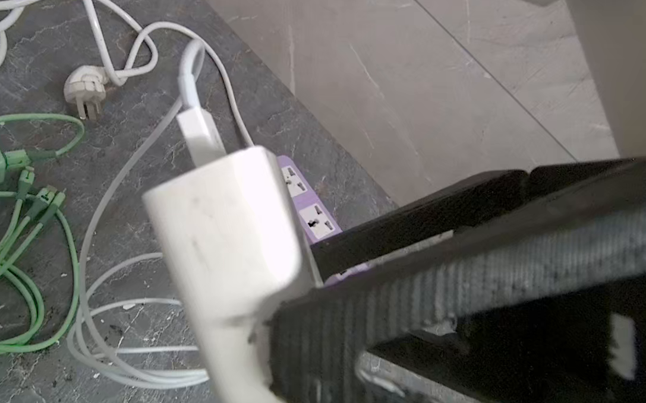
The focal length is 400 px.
**Along the viewing direction, how far away is the spot at pixel 446,131, in cm?**
59.2 cm.

**Assess if the spot at pixel 192,385 is at a larger distance from the camera than the spot at pixel 282,346. Return a boolean.**
True

**For my depth test, please say which of the spot at pixel 460,44 and the spot at pixel 53,253 is the farther object.**
The spot at pixel 460,44.

**What distance separates the spot at pixel 277,134 from the camera, in cm?**
51.2 cm.

**Please report the distance between the lens and the spot at pixel 141,378. Use cm.**
25.4 cm.

